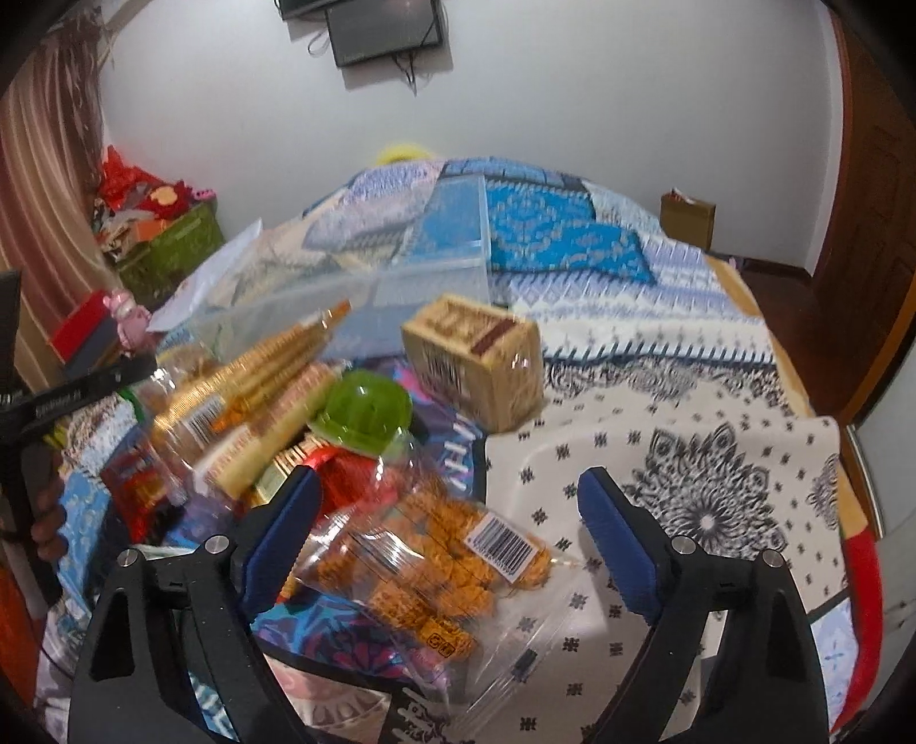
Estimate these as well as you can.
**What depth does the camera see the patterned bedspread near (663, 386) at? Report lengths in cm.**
Estimated at 18.3 cm.

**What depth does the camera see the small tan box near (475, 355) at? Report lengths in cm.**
Estimated at 16.2 cm.

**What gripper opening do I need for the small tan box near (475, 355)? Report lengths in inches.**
3.3 in wide.

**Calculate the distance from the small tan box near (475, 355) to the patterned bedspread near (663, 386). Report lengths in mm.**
Estimated: 118 mm.

